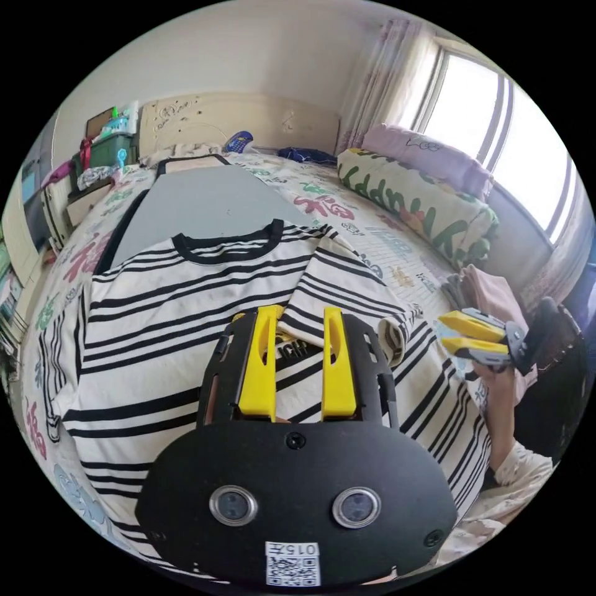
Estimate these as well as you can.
Query: Is the striped t-shirt @ x=187, y=323 farther from the camera than the spot at pixel x=444, y=303, or is it the other way around?
[a] the spot at pixel x=444, y=303
[b] the striped t-shirt @ x=187, y=323
Result: [a]
Query: Estimate the camera's range to the bed @ x=384, y=249.
[a] 0.06 m
[b] 0.28 m
[c] 0.60 m
[d] 0.13 m
Result: [c]
Query: Need depth of the grey board @ x=204, y=205 from the camera.
[a] 0.28 m
[b] 0.91 m
[c] 0.51 m
Result: [c]
Query: I'm wondering how far the spot at pixel x=358, y=293 is from the bed @ x=384, y=249.
[a] 0.33 m
[b] 0.61 m
[c] 0.18 m
Result: [a]
Query: Which object, the spot at pixel x=239, y=190 or the spot at pixel x=315, y=174, has more distance to the camera?
[a] the spot at pixel x=315, y=174
[b] the spot at pixel x=239, y=190
Result: [a]
Query: Quick one: depth of the spot at pixel x=382, y=172?
[a] 3.68 m
[b] 1.83 m
[c] 0.91 m
Result: [c]
